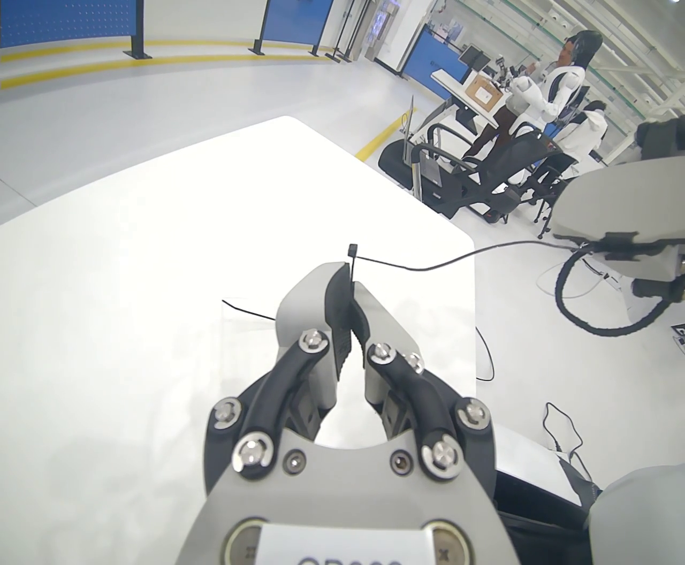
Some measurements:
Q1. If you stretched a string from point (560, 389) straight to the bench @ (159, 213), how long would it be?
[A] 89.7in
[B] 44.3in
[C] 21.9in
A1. [A]

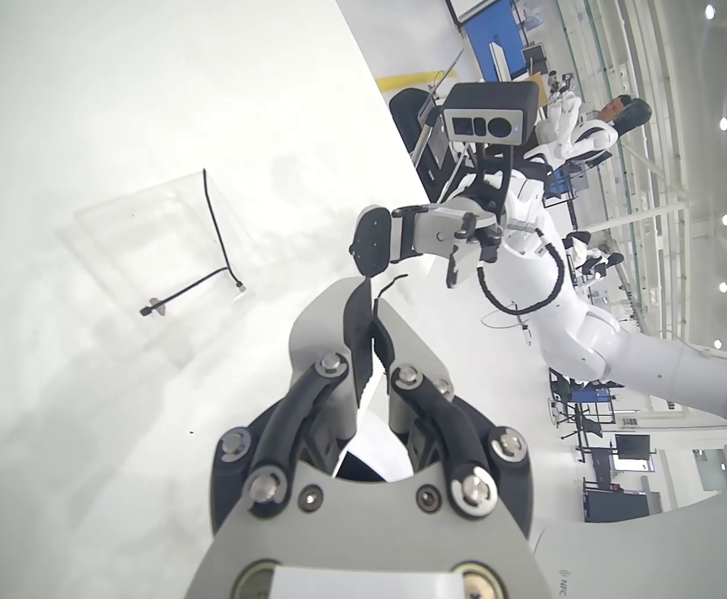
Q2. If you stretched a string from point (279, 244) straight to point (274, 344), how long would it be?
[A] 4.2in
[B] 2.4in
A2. [A]

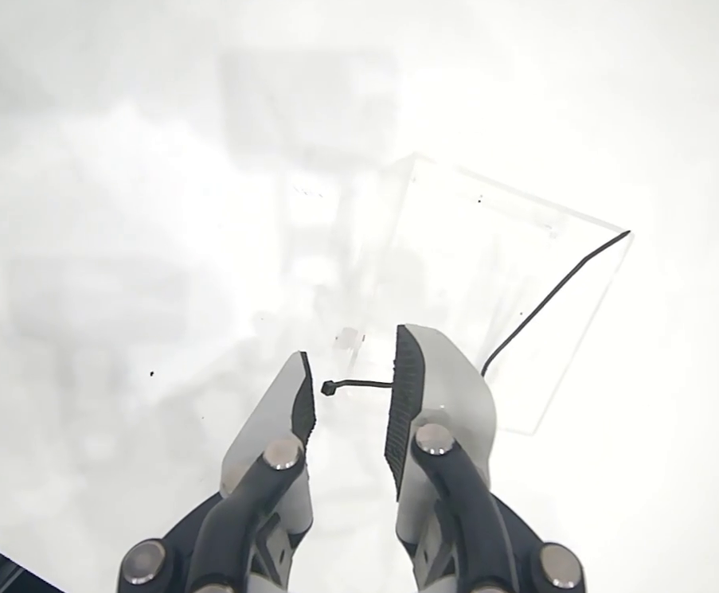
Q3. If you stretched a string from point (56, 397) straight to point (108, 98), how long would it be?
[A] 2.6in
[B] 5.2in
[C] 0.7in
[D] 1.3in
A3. [B]

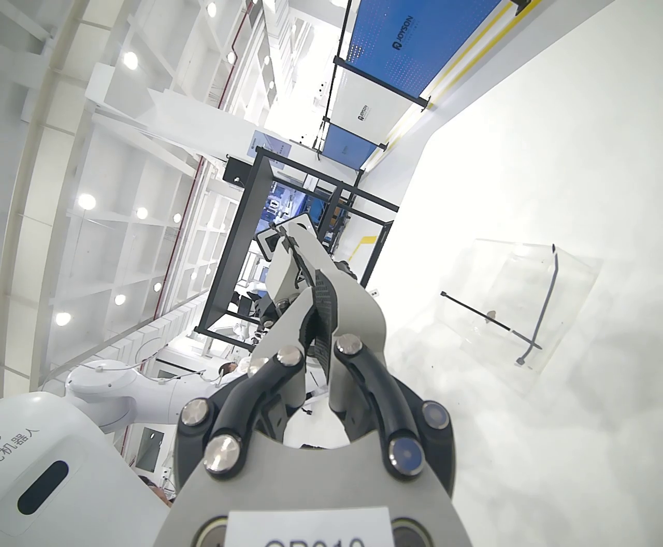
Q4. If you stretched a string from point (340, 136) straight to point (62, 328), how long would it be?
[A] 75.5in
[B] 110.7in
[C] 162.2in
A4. [C]

